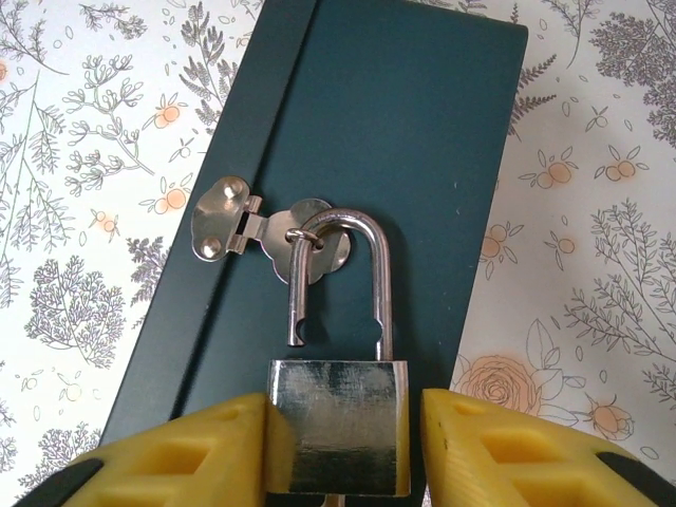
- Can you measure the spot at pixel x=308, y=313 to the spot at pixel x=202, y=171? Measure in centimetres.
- About 5 cm
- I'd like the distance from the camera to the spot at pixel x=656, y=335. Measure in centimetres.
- About 21 cm
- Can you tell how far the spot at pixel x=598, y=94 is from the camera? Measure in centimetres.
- About 24 cm
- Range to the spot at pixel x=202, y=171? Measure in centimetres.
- About 11 cm
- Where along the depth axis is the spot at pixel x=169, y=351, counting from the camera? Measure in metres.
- About 0.10 m
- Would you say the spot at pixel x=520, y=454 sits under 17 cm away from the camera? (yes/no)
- Yes
